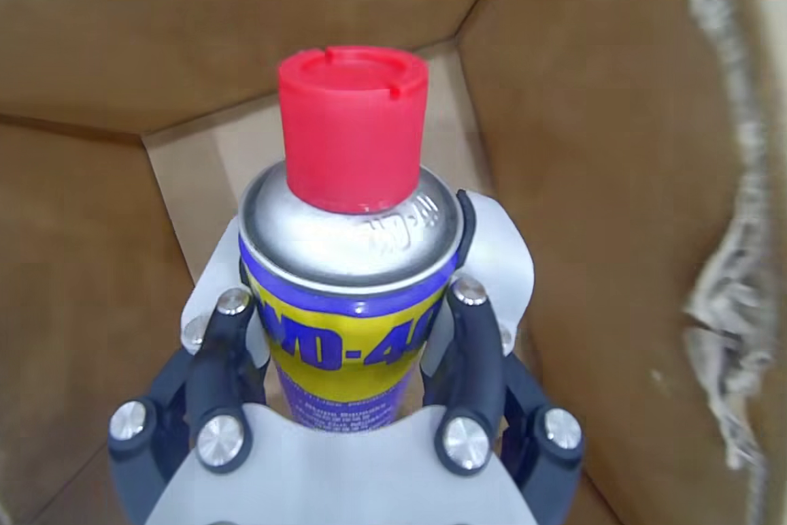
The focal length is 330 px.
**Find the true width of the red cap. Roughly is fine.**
Around 3 cm

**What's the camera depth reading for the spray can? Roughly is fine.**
Around 7 cm

